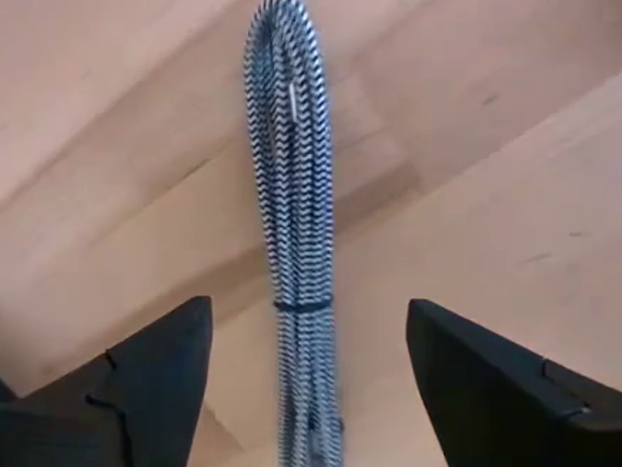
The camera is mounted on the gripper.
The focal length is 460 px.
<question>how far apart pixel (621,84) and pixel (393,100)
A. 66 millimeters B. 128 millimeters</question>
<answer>A</answer>
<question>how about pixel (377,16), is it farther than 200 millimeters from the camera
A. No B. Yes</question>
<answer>A</answer>
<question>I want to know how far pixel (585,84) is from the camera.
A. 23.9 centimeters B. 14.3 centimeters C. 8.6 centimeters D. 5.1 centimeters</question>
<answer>B</answer>
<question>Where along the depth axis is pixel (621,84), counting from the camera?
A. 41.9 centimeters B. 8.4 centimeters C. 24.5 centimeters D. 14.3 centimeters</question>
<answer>D</answer>
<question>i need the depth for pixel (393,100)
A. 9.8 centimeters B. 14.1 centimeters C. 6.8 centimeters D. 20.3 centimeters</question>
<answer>B</answer>
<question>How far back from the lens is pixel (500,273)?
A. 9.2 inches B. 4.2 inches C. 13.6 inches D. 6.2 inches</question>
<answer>D</answer>
